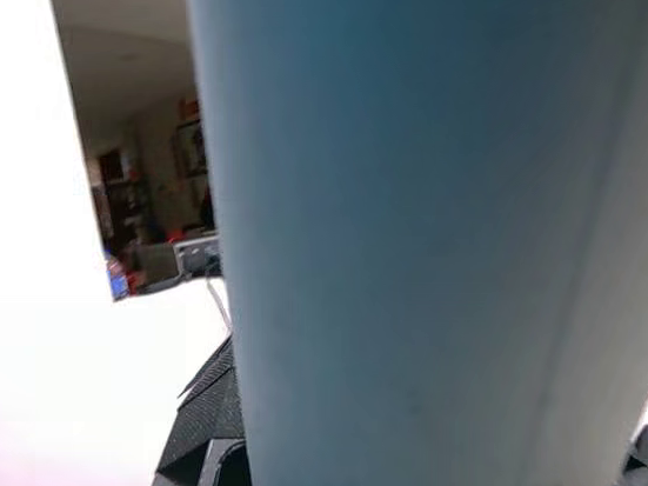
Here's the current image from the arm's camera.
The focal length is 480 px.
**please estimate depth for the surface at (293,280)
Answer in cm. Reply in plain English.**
Looking through the camera, the surface at (293,280) is about 5.3 cm away.

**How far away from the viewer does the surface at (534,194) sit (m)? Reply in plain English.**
Looking through the camera, the surface at (534,194) is about 0.046 m away.

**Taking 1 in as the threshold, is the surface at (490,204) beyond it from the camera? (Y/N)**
Y

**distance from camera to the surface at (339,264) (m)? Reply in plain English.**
In this image, the depth of the surface at (339,264) is roughly 0.051 m.

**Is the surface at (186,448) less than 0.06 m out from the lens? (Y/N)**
N

